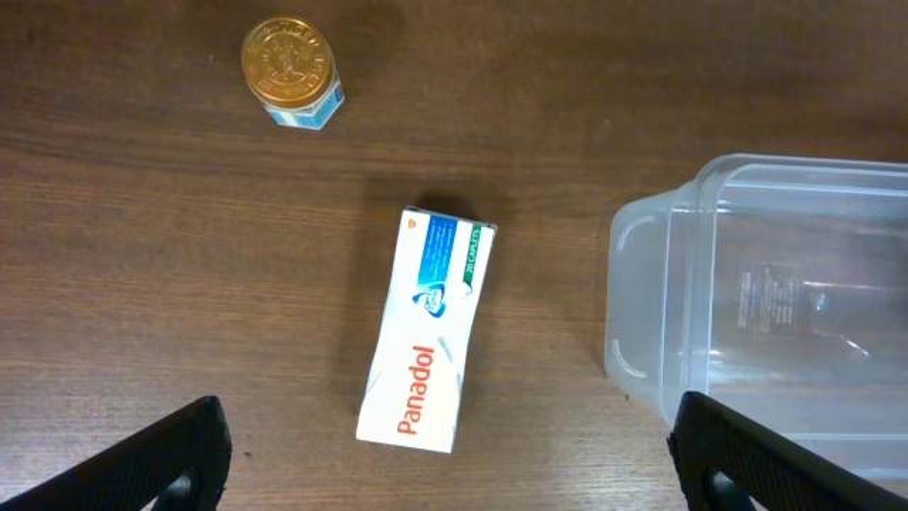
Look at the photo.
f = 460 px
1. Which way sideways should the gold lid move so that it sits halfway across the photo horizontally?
right
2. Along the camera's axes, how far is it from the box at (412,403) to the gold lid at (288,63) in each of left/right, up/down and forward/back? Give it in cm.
left by 5.3 cm / up by 16.2 cm / back by 2.9 cm
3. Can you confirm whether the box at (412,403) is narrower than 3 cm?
no
